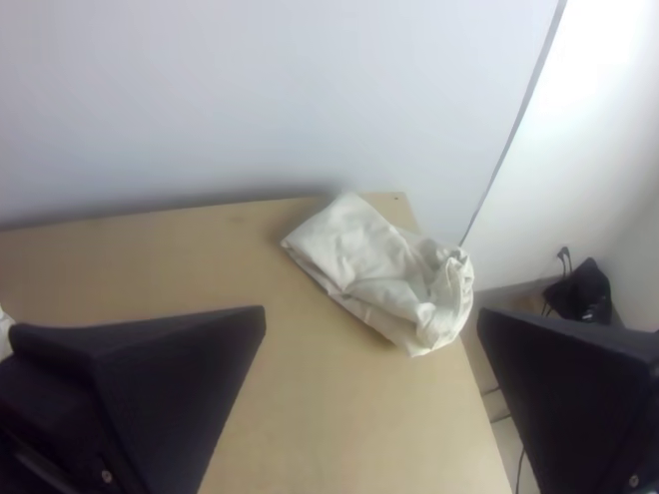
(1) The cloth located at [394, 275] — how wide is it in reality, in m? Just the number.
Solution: 0.153
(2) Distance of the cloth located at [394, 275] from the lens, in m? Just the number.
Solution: 0.482
